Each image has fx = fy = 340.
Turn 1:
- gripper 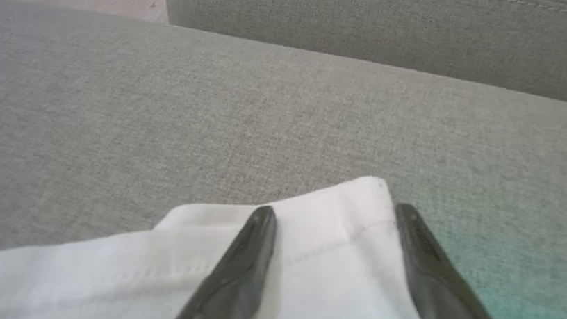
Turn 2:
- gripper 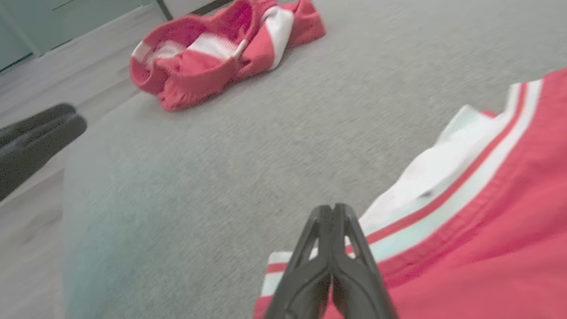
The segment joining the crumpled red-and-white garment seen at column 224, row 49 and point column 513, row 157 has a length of 11.4 in.
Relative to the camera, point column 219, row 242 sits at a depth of 7.8 in.
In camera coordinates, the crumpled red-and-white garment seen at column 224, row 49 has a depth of 13.9 in.
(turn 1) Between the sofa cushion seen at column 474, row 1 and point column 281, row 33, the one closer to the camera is the sofa cushion seen at column 474, row 1.
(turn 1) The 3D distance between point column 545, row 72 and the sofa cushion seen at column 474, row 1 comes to 2.7 in.
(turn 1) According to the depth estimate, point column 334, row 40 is 10.4 in from the camera.
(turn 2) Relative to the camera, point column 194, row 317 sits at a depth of 6.8 in.
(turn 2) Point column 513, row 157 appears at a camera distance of 5.2 in.
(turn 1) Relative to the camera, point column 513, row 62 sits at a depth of 8.7 in.
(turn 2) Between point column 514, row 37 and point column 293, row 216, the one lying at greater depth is point column 514, row 37.
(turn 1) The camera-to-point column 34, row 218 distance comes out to 4.0 in.
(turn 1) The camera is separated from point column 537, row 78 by 8.6 in.
